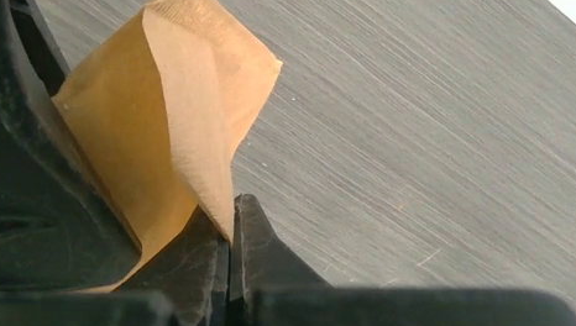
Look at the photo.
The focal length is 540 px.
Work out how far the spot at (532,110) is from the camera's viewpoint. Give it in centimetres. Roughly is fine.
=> I'd say 57 cm.
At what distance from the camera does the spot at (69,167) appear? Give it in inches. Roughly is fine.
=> Approximately 3 in.
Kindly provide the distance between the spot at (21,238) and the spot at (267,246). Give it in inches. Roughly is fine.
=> 2 in or so.
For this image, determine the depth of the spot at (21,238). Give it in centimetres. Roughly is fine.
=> That's 9 cm.
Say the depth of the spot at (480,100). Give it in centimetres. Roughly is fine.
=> I'd estimate 55 cm.
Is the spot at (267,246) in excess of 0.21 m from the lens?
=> No
